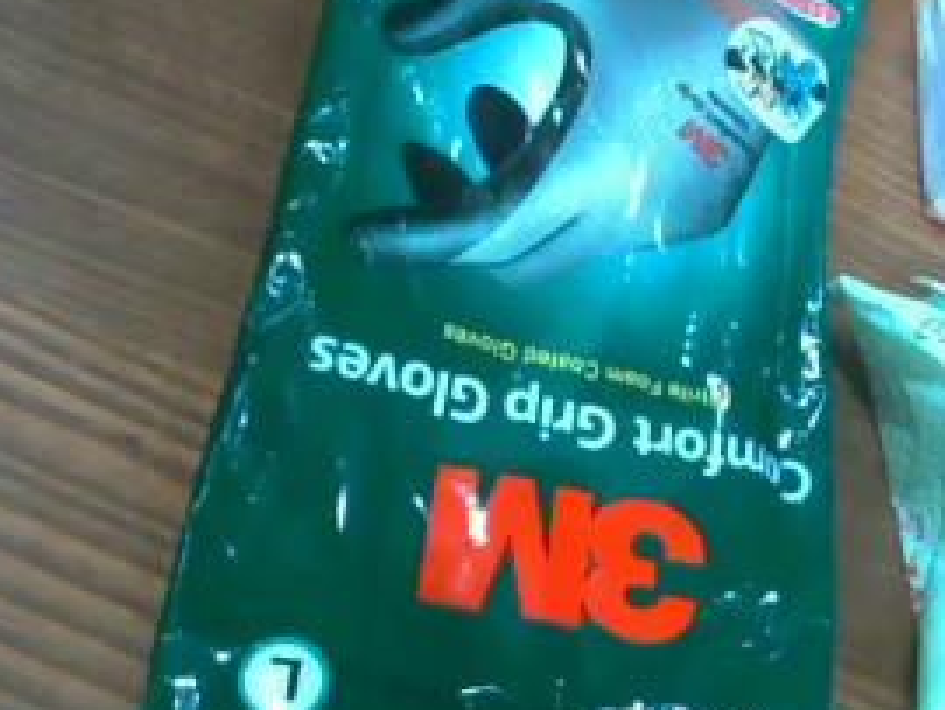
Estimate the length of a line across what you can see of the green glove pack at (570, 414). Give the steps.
True span ≈ 13.1 cm
Edges: (224, 398), (829, 426)
Span in the image = √((829 − 224)² + (426 − 398)²) = 606 px
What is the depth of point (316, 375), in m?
0.223
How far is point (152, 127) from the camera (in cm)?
23.7
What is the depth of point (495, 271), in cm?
24.2
